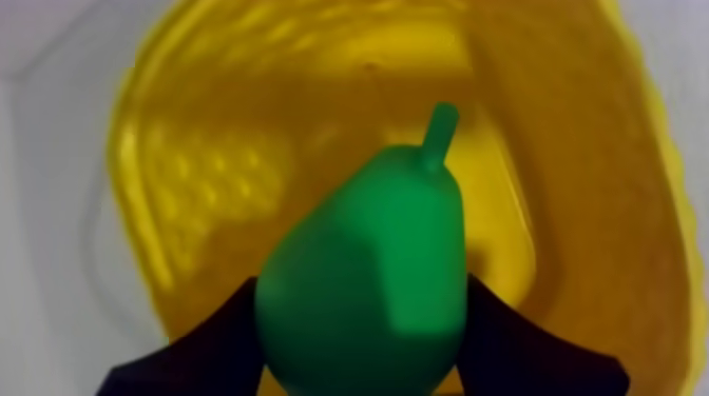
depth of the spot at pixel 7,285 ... 334 millimetres
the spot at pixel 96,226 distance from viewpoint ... 320 millimetres
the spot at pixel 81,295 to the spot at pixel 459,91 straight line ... 391 millimetres
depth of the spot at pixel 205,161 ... 196 millimetres
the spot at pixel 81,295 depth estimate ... 340 millimetres
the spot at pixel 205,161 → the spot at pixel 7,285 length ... 369 millimetres
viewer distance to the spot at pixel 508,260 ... 216 millimetres
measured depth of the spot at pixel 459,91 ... 215 millimetres
